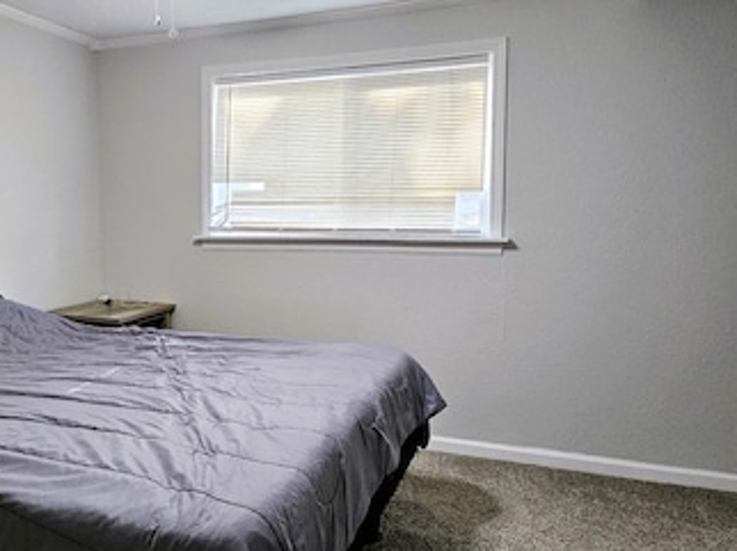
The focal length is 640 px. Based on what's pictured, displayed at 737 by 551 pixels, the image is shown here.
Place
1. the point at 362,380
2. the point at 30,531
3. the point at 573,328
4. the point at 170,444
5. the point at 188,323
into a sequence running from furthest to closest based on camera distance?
the point at 188,323
the point at 573,328
the point at 362,380
the point at 170,444
the point at 30,531

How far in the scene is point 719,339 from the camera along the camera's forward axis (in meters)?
3.06

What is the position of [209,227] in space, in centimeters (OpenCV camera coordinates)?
(-97, -29, 375)

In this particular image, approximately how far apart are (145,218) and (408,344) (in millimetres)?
1819

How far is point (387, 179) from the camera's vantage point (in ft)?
11.4

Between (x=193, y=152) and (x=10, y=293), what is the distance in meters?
1.31

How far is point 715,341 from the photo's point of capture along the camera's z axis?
307 cm

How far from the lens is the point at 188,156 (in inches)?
147

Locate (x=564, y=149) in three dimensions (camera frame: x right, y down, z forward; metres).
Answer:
(0.91, -0.60, 3.16)

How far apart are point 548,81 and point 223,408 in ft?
7.39

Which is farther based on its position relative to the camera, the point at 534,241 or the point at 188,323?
the point at 188,323

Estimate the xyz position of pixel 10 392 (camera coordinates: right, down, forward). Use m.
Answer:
(-1.18, 0.38, 1.97)

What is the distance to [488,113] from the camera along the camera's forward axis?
10.7ft

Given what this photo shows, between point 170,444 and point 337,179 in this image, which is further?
point 337,179

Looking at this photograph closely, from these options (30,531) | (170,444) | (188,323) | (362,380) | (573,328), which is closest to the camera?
(30,531)

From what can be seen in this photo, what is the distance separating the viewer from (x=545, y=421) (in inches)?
130

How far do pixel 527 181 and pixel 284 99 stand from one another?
1.42 meters

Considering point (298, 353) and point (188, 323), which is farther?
point (188, 323)

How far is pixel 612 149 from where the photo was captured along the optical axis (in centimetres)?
311

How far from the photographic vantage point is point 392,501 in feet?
9.26

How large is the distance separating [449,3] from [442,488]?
2.36m

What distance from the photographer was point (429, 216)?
11.3ft

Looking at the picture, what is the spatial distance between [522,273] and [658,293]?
595 mm
